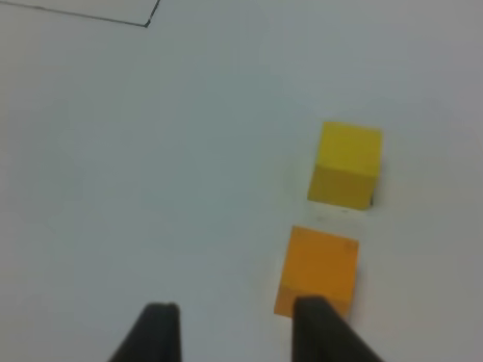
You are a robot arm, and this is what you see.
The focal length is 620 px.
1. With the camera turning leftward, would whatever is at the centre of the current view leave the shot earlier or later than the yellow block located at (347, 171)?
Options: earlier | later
later
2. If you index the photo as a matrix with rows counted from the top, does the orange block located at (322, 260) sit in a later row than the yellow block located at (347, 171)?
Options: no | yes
yes
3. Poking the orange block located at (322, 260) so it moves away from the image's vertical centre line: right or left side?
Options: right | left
left
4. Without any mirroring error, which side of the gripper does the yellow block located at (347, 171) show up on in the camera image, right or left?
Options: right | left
right
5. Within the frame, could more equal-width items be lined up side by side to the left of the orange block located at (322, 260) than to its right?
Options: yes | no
yes
